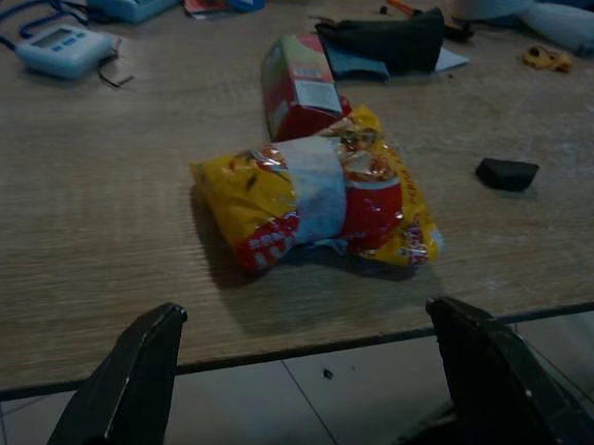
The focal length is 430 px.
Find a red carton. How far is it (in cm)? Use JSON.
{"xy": [302, 100], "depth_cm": 26.4}
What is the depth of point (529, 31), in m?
0.473
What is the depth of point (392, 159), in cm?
20.7
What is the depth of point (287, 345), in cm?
18.3
